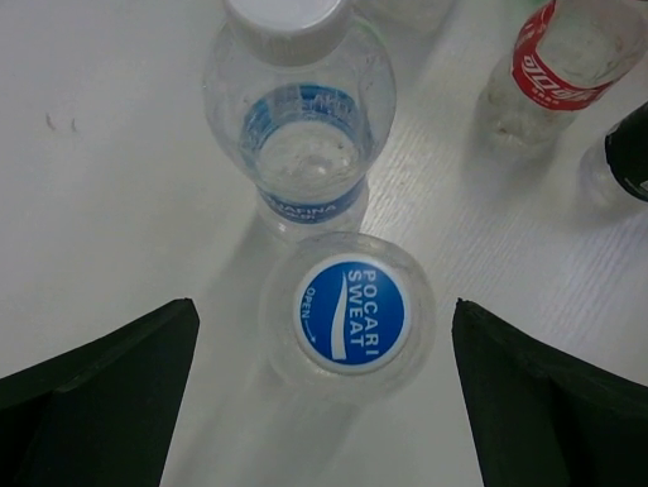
please estimate depth for the spot at pixel (589,265)
Use mm. Leave out the unit.
324
Estimate depth: the spot at pixel (183,430). Use mm. Leave out the unit.
310
Which is the closer of the two, the spot at pixel (340,90) or the spot at pixel (372,414)?
spot at pixel (340,90)
How far into the scene is the spot at pixel (565,173), counting from the camera in mm? Leave out the unit.
335
Tell me how far it is between the spot at pixel (565,173) and the spot at pixel (183,430). Use mm. Leave out the unit.
304
Estimate depth: the spot at pixel (464,167). Use mm. Leave out the unit.
337
Give me the depth of the spot at pixel (514,261). Use mm. Leave out the unit.
325
Distance, the spot at pixel (372,414) to the spot at pixel (514,261) in mm? Leave out the unit.
137
